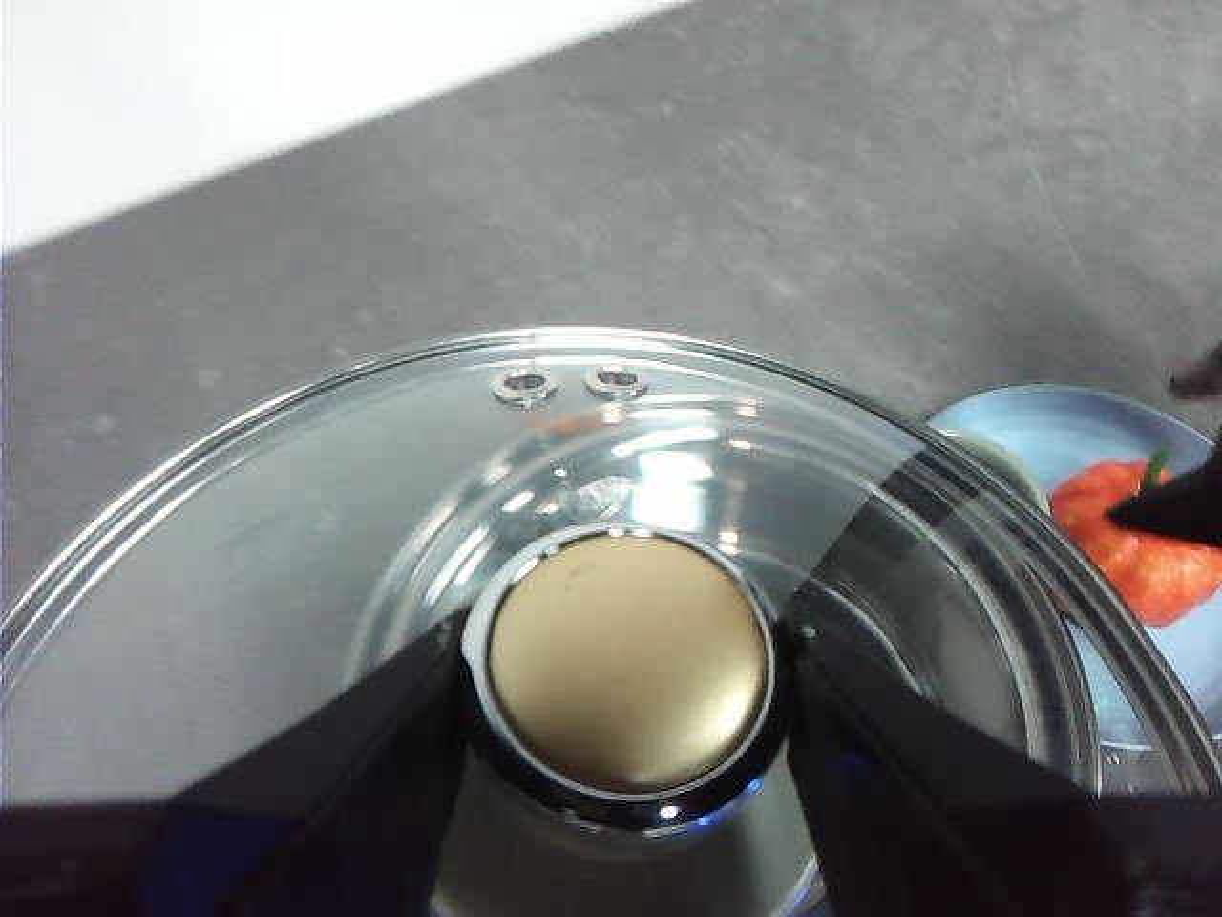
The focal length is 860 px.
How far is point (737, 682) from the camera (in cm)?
10.6
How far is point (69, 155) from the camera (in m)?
0.616
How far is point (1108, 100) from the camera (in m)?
0.698
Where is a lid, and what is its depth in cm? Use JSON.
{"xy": [363, 505], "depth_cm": 17.7}
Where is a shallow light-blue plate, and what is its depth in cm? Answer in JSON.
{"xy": [1058, 428], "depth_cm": 49.4}
